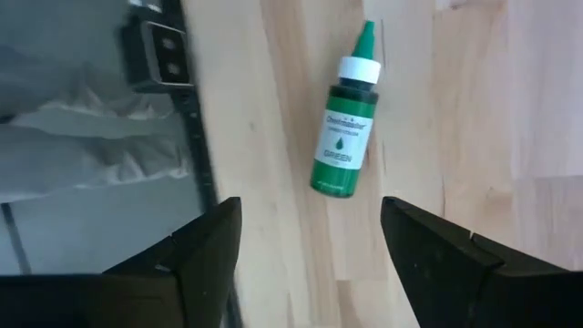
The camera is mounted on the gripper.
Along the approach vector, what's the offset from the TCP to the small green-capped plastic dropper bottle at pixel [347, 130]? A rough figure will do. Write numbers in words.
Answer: Ten centimetres
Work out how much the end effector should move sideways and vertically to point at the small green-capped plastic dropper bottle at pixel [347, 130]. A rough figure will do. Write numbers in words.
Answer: Three centimetres right, one centimetre up
